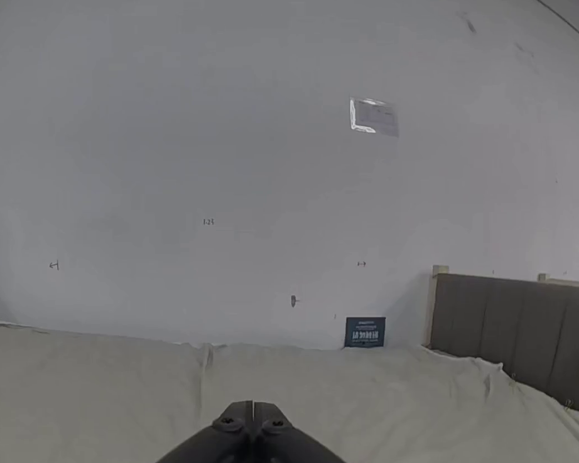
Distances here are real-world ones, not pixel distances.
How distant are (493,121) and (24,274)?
2.384 meters

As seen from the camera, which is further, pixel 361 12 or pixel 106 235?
pixel 361 12

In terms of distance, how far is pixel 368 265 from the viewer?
1248mm

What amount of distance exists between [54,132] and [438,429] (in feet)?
5.389

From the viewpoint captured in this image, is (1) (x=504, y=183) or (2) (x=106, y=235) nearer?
(2) (x=106, y=235)

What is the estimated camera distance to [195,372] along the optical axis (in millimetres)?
758

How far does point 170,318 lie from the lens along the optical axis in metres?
1.096

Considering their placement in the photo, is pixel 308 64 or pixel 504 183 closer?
pixel 308 64

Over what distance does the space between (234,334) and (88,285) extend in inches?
23.98

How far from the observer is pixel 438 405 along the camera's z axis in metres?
0.610

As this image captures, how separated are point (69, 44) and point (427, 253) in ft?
6.271

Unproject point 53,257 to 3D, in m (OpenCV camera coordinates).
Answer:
(-0.947, 0.083, 1.033)

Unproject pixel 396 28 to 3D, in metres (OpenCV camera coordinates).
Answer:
(0.569, -1.048, 1.384)

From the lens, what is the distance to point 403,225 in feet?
4.234

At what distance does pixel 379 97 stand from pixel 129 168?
3.610 ft

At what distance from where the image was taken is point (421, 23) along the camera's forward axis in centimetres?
142.1

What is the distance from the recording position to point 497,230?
1389 mm

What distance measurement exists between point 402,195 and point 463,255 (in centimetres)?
41.5

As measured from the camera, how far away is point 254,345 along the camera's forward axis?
105.8 centimetres

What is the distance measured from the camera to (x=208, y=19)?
1.223m

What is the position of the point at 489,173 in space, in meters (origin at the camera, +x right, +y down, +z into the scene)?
(1.017, -0.311, 1.407)
